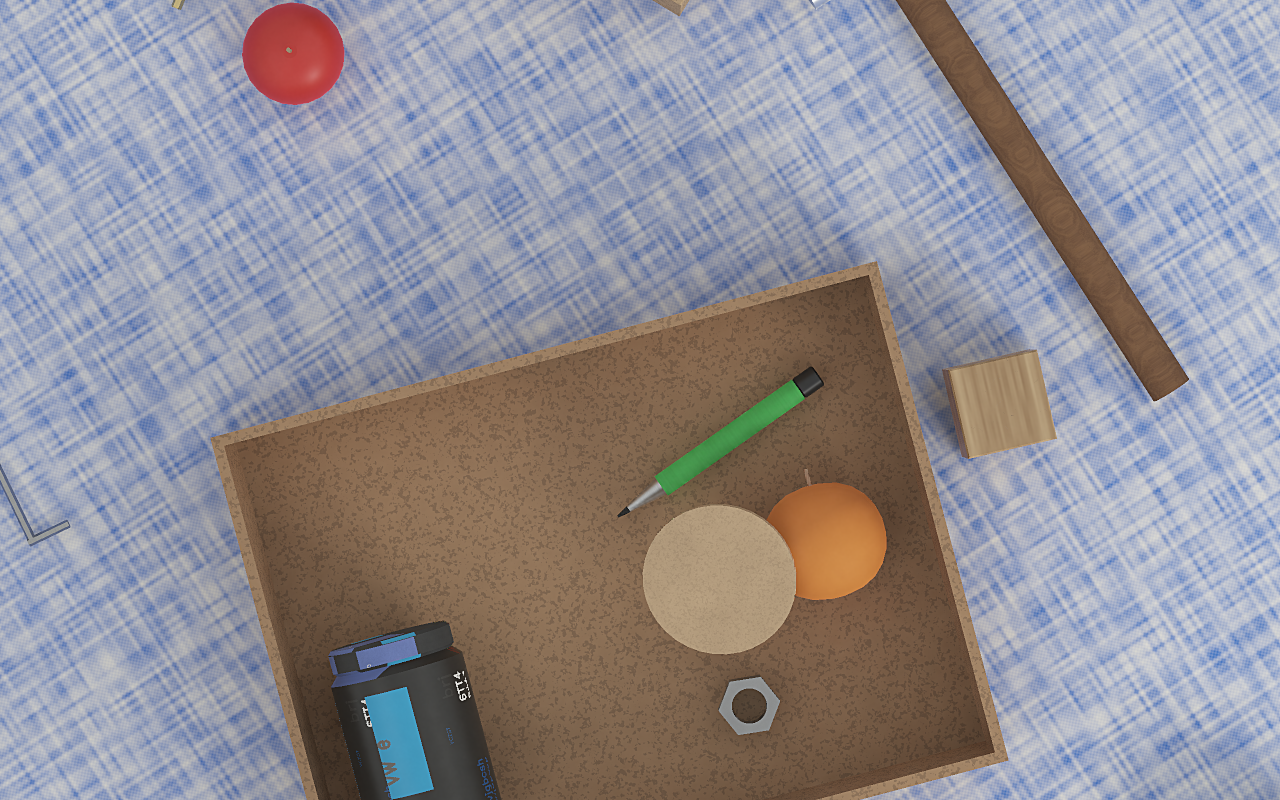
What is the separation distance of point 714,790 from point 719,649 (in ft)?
0.337

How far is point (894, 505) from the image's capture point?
2626mm

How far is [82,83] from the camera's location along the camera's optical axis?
262.4 centimetres

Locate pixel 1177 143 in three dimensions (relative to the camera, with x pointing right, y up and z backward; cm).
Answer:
(32.1, 15.3, -262.5)

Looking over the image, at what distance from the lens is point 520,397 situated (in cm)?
262.5

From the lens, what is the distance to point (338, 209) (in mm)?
2626

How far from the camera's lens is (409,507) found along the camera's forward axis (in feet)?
8.614

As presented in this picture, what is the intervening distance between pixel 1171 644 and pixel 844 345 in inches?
10.43

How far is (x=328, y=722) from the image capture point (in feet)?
8.621

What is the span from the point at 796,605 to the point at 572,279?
9.29 inches

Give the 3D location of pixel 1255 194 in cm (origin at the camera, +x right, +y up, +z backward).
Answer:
(36.7, 12.3, -262.6)

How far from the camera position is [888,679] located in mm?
2627

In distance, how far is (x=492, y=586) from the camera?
262.6cm

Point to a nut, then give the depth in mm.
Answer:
[754, 724], 2611 mm

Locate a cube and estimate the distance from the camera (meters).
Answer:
[999, 403], 2.574 meters

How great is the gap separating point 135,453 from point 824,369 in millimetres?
414
